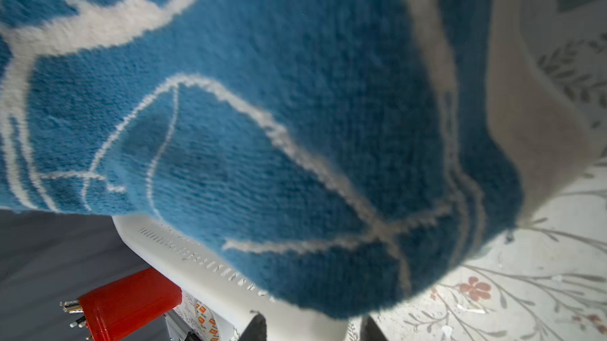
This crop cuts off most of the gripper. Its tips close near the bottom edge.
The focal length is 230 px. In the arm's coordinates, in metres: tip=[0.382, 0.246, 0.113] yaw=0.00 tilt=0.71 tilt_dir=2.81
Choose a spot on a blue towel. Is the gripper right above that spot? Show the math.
Blue towel: at (170, 80)
Spot straight below the gripper: (396, 241)
Error right in the picture ≈ -0.030 m
Error up in the picture ≈ 0.087 m
Picture right, in the arm's axes = (cos(yaw), sin(yaw)) = (cos(0.00), sin(0.00)) = (1.000, 0.000)
Picture up, in the arm's axes = (-sin(yaw), cos(yaw)) = (0.000, 1.000)
Move = error right * picture right + error up * picture up = -0.030 * (1.000, 0.000) + 0.087 * (0.000, 1.000) = (-0.030, 0.087) m
Goal = tip + move = (0.382, 0.246) + (-0.030, 0.087) = (0.352, 0.333) m
Length of the move = sqrt((-0.030)^2 + 0.087^2) = 0.092 m
Lined up (within 0.02 m)? 0.092 >= 0.02, so no
